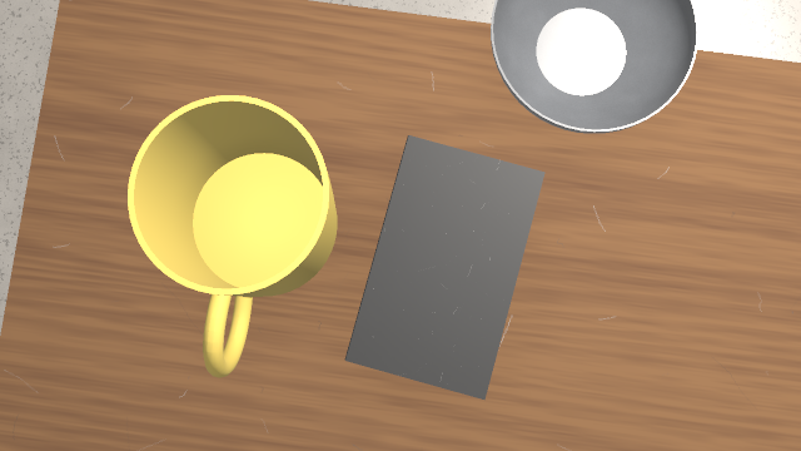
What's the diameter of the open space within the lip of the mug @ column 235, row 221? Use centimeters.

Roughly 9cm

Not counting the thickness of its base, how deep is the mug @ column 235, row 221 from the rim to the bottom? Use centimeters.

Roughly 11cm

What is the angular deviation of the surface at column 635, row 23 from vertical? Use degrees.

Roughly 55 degrees

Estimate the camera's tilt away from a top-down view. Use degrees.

Roughly 7 degrees

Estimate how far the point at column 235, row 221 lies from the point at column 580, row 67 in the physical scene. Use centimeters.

Roughly 23cm

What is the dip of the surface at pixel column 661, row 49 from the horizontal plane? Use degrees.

Roughly 46 degrees

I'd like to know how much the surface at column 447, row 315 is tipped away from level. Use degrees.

Roughly 0 degrees

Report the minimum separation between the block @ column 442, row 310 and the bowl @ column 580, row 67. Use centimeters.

Roughly 4cm

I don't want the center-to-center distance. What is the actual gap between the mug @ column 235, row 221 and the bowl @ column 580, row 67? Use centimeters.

Roughly 11cm

